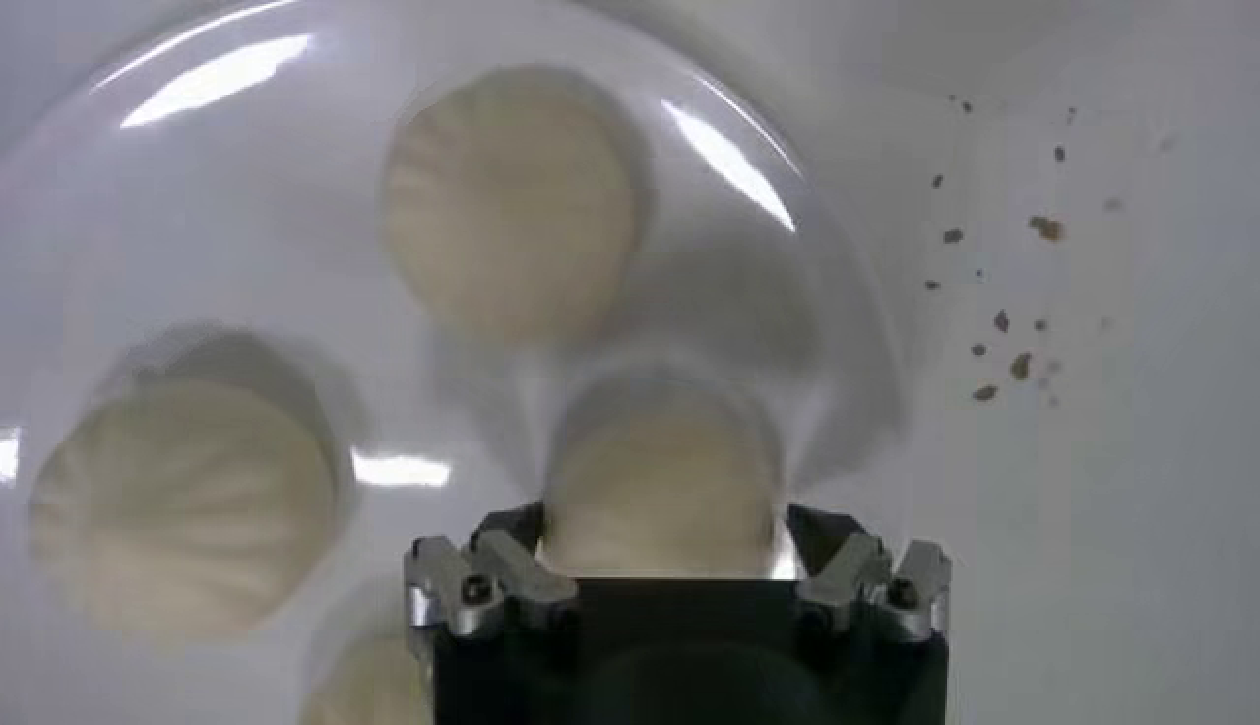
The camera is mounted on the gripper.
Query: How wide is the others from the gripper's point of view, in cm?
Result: about 9 cm
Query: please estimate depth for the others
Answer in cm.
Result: about 21 cm
